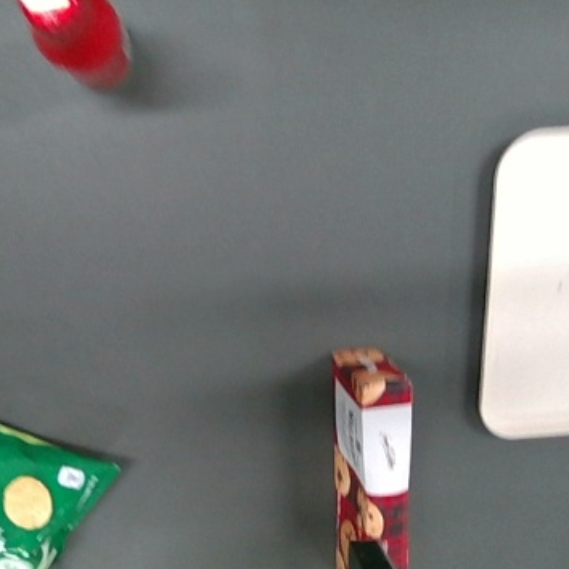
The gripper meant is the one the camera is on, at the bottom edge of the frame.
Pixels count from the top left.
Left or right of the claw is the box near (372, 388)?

To reach the box, the hand has to go right.

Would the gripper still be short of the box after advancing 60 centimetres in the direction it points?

no

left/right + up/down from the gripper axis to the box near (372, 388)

Aligning the claw with the box near (372, 388) in the tool frame takes 13.8 centimetres to the right and 3.1 centimetres down.

